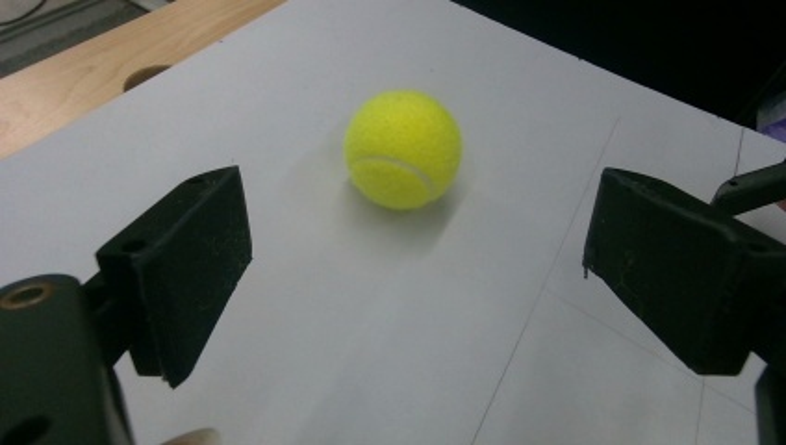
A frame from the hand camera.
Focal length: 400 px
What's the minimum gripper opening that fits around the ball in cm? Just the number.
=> 6.3
